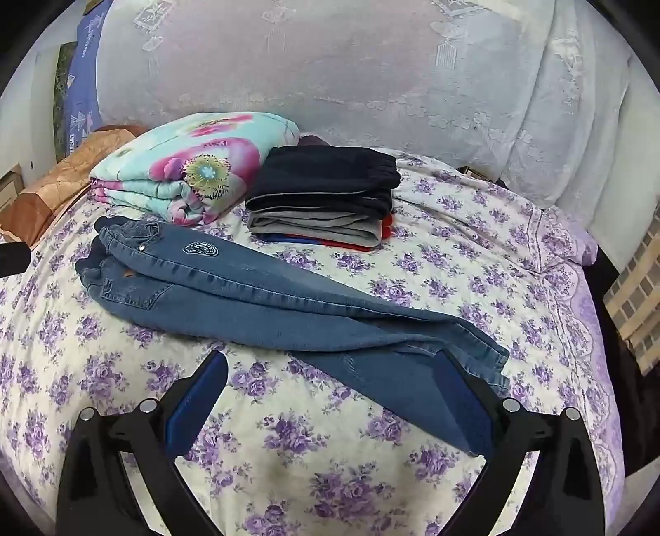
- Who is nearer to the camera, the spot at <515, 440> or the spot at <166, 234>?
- the spot at <515, 440>
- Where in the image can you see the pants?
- <289, 297>
